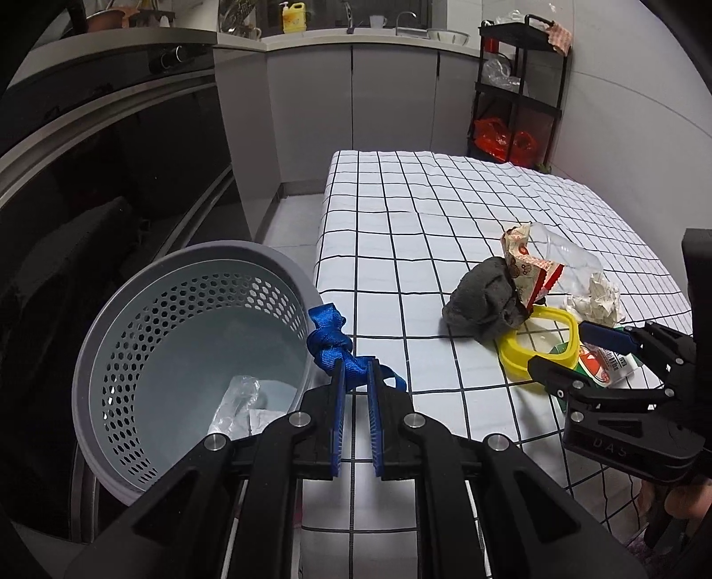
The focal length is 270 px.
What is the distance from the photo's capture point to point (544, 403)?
0.17 meters

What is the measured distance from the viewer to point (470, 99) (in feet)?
2.90

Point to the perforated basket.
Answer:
(89, 356)

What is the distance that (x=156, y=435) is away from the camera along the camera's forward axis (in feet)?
0.77

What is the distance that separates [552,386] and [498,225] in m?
0.26

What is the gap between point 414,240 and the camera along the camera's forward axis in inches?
11.70

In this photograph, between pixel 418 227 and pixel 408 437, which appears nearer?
pixel 408 437

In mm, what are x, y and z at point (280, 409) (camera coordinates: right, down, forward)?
(-118, 170, 384)

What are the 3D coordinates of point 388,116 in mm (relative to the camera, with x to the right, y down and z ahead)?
(135, -779, 980)

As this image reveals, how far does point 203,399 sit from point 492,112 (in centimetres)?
142.5

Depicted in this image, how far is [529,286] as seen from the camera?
183 millimetres

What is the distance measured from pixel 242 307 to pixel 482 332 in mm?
268

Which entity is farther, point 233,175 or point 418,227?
point 233,175

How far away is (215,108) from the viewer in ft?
1.65

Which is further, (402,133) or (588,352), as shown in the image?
(402,133)

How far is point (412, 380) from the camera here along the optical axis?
0.19 metres

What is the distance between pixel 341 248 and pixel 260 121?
910 mm

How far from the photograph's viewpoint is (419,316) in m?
0.23
